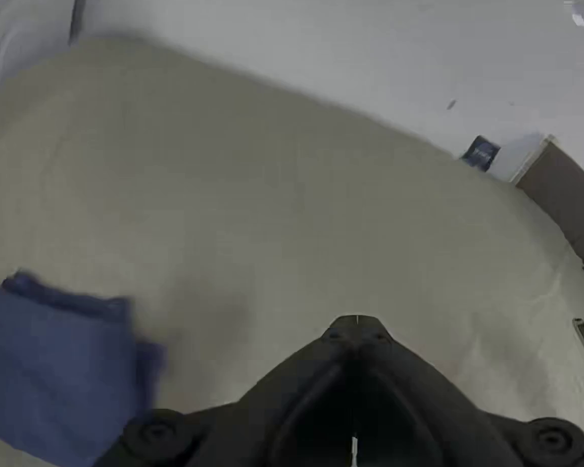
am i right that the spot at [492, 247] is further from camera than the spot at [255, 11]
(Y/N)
N

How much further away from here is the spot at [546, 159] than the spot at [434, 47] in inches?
around 4.9 inches

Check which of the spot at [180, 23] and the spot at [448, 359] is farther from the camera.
the spot at [180, 23]

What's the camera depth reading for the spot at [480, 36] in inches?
around 29.4 inches

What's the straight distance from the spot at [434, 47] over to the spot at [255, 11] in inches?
around 26.5 inches

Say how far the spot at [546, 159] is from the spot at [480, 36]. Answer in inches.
around 27.1 inches

